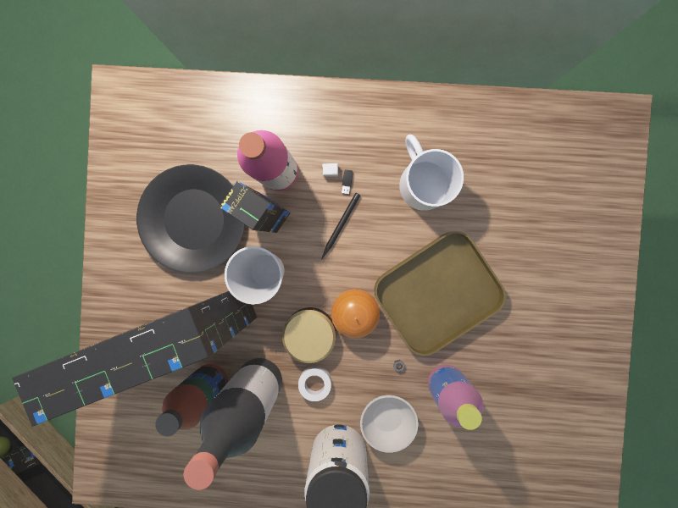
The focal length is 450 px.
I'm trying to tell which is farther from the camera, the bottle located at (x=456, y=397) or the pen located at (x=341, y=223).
pen
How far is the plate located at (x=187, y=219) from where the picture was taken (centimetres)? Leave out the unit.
73.9
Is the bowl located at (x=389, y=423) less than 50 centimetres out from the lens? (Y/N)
N
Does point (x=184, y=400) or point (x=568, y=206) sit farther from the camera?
point (x=568, y=206)
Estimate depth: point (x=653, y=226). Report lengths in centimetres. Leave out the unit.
134.1
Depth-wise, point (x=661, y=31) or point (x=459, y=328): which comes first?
point (x=459, y=328)
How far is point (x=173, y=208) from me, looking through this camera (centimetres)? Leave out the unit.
73.9
